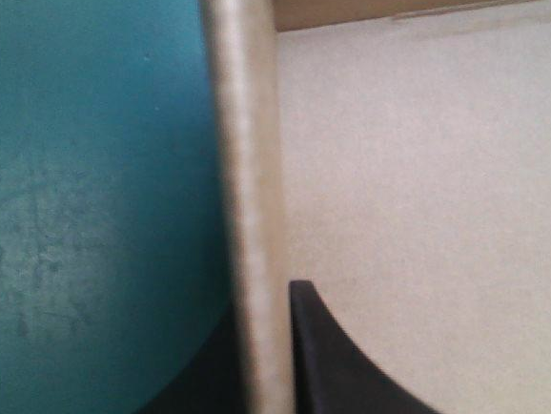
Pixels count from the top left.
Input: How far would I have to move to get from the teal-green cover at column 86, row 177 to the surface at column 108, row 61 in a straight line?
Output: 4 cm.
Input: How far would I have to move to get from the surface at column 401, row 195 to the surface at column 470, row 182 in a straight line?
Output: 2 cm.
Input: How far would I have to move to get from the surface at column 137, row 120 to the surface at column 359, row 24 in a straight line?
Output: 8 cm.
Input: How far would I have to move to get from the surface at column 130, row 52 to the surface at column 377, row 127 in a straight line?
Output: 8 cm.
Input: how far away is the teal-green cover at column 86, row 177 from the camera in this shot
Output: 15 cm.
Input: Would you say the surface at column 130, row 52 lies more than 35 cm from where the camera is? (Y/N)
Output: N.
Input: Give me the range from the camera to the surface at column 359, row 24.
Output: 15 cm.
Input: how far away is the surface at column 377, row 127 from the camera in this shot
Output: 15 cm.
